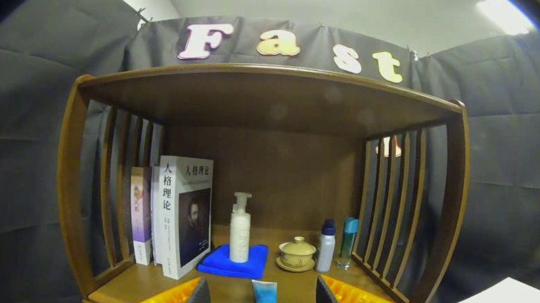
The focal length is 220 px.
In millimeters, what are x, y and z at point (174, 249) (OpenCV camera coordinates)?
(-168, 191, 332)

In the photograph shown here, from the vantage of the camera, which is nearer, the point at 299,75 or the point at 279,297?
the point at 299,75

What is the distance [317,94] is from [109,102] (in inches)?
12.98

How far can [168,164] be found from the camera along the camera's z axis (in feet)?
1.155

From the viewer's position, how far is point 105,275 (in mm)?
254

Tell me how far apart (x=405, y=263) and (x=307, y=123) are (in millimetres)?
367

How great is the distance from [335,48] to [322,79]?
1.022 meters

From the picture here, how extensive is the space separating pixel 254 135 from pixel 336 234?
362mm

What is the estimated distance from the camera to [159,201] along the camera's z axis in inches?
13.52

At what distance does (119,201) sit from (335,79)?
411mm

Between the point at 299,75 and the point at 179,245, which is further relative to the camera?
the point at 179,245

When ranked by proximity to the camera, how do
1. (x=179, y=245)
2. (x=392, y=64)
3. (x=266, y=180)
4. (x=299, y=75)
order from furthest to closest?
(x=392, y=64), (x=266, y=180), (x=179, y=245), (x=299, y=75)

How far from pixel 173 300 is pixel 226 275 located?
335 millimetres

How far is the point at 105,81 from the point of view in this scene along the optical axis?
22.3 cm

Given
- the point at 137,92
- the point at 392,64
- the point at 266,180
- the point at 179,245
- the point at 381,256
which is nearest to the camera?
the point at 137,92

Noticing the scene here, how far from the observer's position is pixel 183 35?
999mm

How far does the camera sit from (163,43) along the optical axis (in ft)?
3.243

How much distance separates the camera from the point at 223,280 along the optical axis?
0.354 meters

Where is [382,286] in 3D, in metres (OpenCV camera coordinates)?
(0.226, 0.287, 0.317)

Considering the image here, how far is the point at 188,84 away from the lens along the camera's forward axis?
0.866 feet

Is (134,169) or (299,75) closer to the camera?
(299,75)

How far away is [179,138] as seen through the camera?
560 millimetres

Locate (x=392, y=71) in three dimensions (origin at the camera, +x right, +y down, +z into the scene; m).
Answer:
(0.678, -0.541, 1.049)
